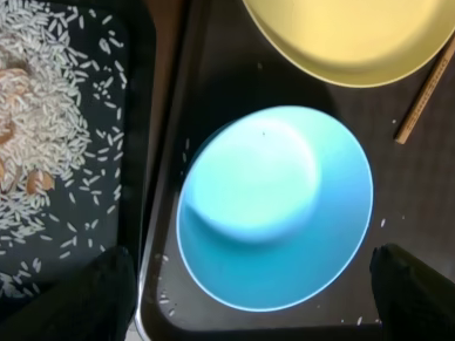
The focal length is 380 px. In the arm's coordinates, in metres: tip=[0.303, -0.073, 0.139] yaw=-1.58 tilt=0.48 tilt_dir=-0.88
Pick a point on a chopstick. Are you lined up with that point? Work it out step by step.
Chopstick: at (409, 122)
Going straight down, the gripper lands at: (160, 151)
Error right in the picture ≈ 0.186 m
Error up in the picture ≈ 0.011 m
Picture right, in the arm's axes = (cos(yaw), sin(yaw)) = (cos(-1.58), sin(-1.58)) = (-0.009, -1.000)
Picture up, in the arm's axes = (-sin(yaw), cos(yaw)) = (1.000, -0.009)
Move = error right · picture right + error up · picture up = 0.186 · (-0.009, -1.000) + 0.011 · (1.000, -0.009) = (0.009, -0.186) m
Goal = tip + move = (0.303, -0.073) + (0.009, -0.186) = (0.312, -0.259) m
Distance to move = √(0.009² + (-0.186)²) = 0.186 m
Lined up (within 0.02 m)? 0.186 ≥ 0.02, so no
